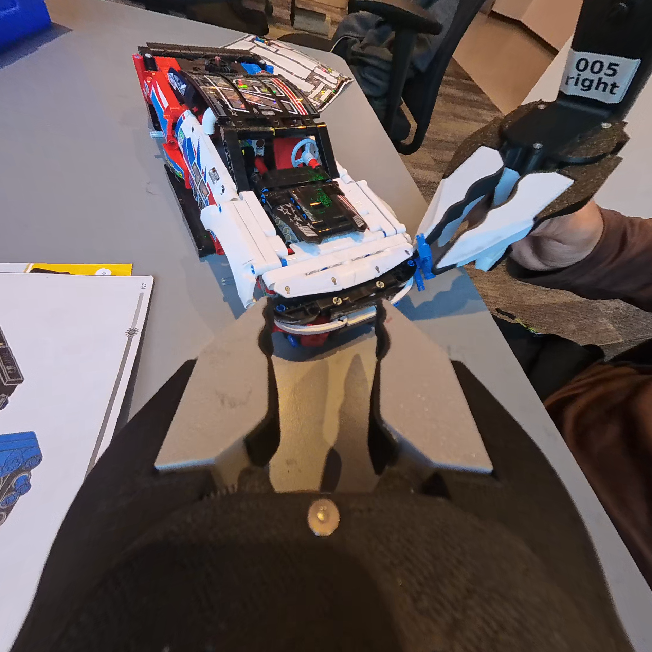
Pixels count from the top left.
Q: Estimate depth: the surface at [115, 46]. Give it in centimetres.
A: The surface at [115, 46] sits about 30.5 cm away.
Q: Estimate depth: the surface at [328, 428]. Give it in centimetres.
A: The surface at [328, 428] sits about 16.1 cm away.
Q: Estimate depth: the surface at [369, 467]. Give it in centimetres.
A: The surface at [369, 467] sits about 15.5 cm away.
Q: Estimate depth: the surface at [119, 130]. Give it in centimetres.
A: The surface at [119, 130] sits about 24.1 cm away.
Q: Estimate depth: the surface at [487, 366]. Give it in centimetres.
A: The surface at [487, 366] sits about 21.1 cm away.
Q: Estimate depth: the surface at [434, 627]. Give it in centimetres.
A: The surface at [434, 627] sits about 3.8 cm away.
